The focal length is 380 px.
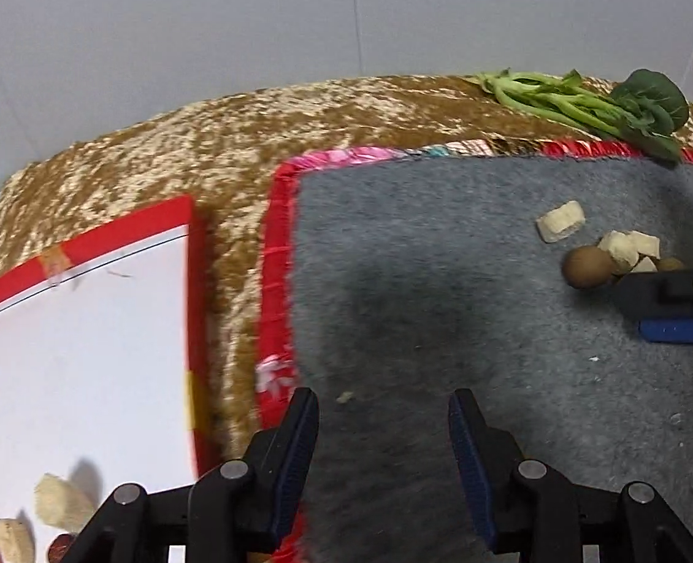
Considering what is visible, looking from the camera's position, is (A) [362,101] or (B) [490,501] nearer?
(B) [490,501]

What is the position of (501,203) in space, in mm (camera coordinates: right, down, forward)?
(90, -47, 206)

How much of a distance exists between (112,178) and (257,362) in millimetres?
225

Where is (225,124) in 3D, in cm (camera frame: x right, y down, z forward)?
(-9.9, -12.7, 27.7)

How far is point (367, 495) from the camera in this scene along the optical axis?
12.9cm

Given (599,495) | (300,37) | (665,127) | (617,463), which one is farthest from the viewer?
(300,37)

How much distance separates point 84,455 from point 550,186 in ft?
1.03

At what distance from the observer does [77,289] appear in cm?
21.3

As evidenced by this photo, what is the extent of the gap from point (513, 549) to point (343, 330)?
0.402 ft

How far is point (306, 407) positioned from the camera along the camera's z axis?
0.10 metres

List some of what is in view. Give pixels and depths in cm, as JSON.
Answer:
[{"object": "desk", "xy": [154, 154], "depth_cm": 27.2}, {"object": "red-edged white tray", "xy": [75, 338], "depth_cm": 19.2}, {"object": "grey mat", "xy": [448, 283], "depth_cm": 18.0}]

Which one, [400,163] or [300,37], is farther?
[300,37]

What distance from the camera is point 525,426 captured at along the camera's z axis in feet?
0.47

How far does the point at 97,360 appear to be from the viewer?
0.18 metres

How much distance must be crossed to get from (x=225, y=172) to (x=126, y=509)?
22.6cm

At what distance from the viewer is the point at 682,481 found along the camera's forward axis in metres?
0.10

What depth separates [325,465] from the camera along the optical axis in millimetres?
136

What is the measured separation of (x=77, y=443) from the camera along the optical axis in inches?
6.10
